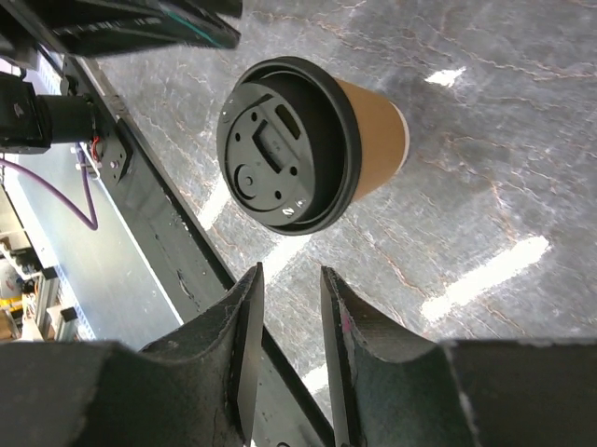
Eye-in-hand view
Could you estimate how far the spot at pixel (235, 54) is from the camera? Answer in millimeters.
318 mm
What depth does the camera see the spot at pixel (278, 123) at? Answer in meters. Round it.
0.17 m
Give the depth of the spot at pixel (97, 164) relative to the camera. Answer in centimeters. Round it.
52 cm
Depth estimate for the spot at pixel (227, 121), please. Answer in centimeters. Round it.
19 cm
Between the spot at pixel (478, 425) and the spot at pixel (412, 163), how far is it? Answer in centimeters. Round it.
23 cm
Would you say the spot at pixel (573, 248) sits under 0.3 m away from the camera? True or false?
true
